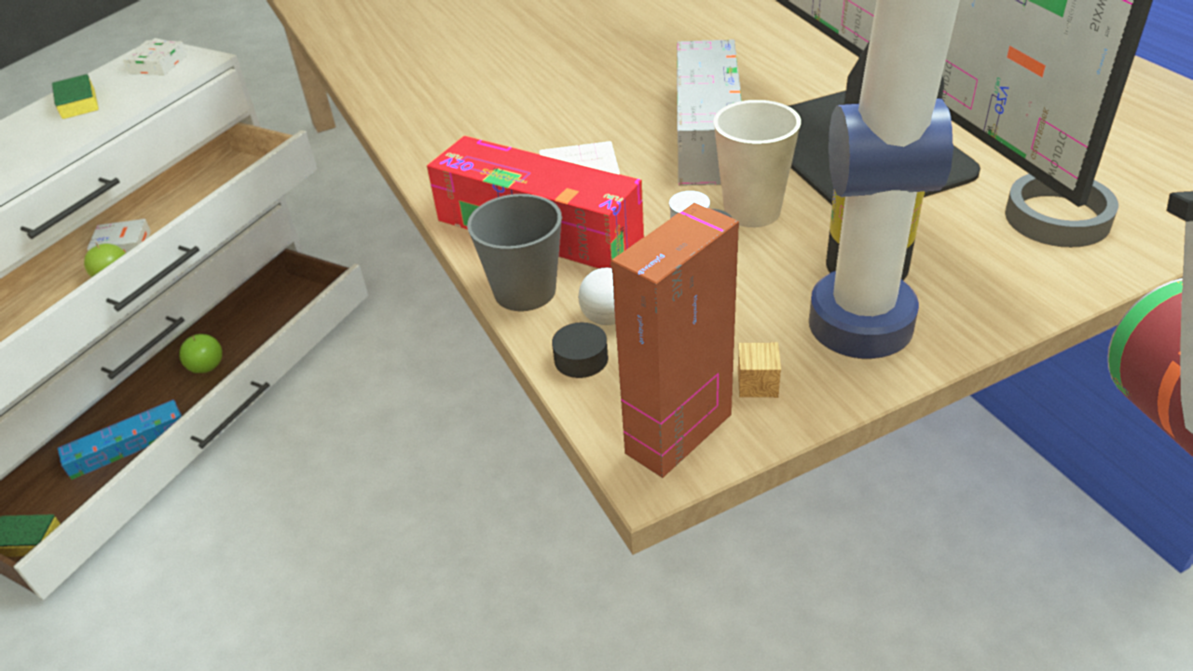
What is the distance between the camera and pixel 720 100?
100.5 centimetres

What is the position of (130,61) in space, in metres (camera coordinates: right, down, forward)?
(-0.827, -0.487, 1.684)

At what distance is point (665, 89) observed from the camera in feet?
3.85

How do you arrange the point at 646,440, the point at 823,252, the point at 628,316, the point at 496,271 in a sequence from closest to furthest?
the point at 628,316 → the point at 646,440 → the point at 496,271 → the point at 823,252

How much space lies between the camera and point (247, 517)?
62.06 inches

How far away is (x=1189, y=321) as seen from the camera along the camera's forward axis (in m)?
0.28

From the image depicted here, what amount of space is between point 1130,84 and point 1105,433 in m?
0.56

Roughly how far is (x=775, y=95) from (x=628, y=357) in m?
0.61

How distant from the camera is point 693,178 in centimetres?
100.2

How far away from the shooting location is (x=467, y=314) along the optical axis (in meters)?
1.93

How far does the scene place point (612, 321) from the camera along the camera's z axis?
0.83 metres

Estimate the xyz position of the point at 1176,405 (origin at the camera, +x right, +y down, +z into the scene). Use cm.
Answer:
(18.9, 2.3, 30.9)

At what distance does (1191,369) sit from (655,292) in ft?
1.13

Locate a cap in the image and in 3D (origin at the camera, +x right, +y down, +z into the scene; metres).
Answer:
(580,349), at (-0.014, 0.012, 0.794)

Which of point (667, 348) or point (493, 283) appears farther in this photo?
point (493, 283)

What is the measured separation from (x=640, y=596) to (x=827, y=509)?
0.34m

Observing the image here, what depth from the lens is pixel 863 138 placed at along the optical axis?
67.4 cm

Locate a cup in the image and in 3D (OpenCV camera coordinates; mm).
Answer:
(524, 265), at (-63, -61, 826)

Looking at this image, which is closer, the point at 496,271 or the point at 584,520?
the point at 496,271
